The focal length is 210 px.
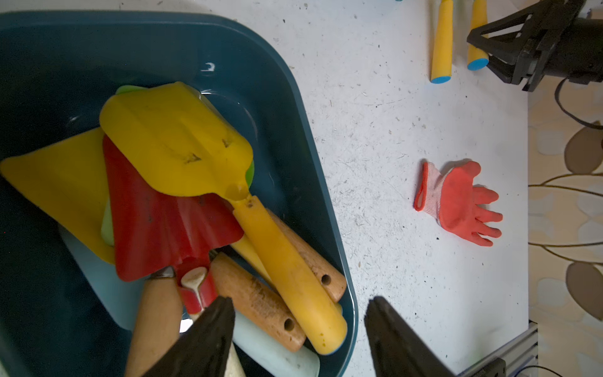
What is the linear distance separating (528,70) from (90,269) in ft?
1.647

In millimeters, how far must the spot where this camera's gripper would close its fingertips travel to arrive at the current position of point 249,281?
61

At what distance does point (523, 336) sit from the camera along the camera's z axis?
19.06 inches

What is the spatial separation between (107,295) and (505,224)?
642 mm

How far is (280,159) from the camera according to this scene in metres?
0.196

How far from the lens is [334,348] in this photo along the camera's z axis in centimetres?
12.7

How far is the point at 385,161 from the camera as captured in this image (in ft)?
0.910

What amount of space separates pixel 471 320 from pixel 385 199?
0.299 meters

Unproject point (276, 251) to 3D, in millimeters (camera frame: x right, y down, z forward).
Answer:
(-14, 36, 127)

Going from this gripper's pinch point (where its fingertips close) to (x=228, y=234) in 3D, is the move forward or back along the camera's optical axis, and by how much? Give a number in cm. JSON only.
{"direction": "forward", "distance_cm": 3.7}

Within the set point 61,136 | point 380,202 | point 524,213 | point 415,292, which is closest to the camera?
point 61,136

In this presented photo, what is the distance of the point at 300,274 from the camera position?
0.421 ft

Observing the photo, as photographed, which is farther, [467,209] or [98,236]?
[467,209]

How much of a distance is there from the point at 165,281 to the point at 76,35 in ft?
0.402

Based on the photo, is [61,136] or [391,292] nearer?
[61,136]

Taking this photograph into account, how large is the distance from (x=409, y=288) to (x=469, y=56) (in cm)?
34.7

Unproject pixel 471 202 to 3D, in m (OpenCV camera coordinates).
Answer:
(0.280, 0.022, 0.345)

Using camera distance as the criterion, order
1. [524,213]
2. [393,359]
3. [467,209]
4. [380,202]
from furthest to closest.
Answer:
[524,213] > [467,209] > [380,202] > [393,359]

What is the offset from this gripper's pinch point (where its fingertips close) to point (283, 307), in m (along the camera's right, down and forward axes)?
(-0.012, 0.026, 0.049)

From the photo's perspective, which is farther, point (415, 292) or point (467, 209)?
point (467, 209)

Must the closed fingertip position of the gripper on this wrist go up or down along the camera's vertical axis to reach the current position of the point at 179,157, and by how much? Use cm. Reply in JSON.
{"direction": "up", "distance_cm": 6.7}

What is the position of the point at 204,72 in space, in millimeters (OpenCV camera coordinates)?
(-73, -82, 160)

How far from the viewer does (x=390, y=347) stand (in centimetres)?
7.2

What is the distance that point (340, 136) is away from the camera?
243 millimetres

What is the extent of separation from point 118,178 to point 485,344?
1.972 feet

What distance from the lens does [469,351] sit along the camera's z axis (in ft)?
1.215

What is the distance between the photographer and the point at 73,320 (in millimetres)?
115
